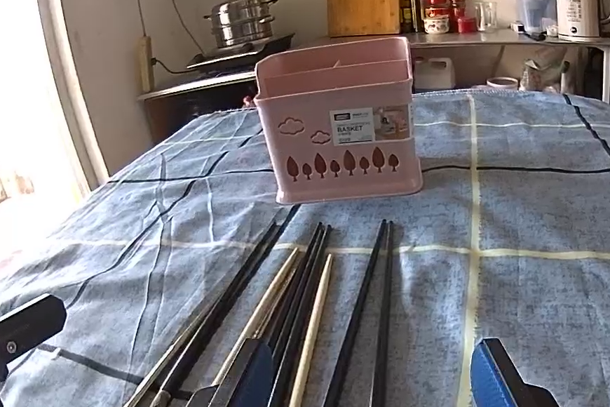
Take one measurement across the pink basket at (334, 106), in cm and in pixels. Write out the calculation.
Real size ≈ 13.9 cm
Opposite edges: (263, 128), (410, 114)
Size in pixels = √((410 - 263)² + (128 - 114)²) = 148 px
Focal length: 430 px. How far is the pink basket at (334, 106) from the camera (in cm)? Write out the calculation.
Distance from the camera = focal length · real size / size in pixels = 430 · 13.9 / 148 = 40.4 cm
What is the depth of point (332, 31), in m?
1.674
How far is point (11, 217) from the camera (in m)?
2.578
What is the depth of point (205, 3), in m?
1.736
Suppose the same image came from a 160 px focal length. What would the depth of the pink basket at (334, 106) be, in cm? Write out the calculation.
Distance from the camera = focal length · real size / size in pixels = 160 · 13.9 / 148 = 15.0 cm
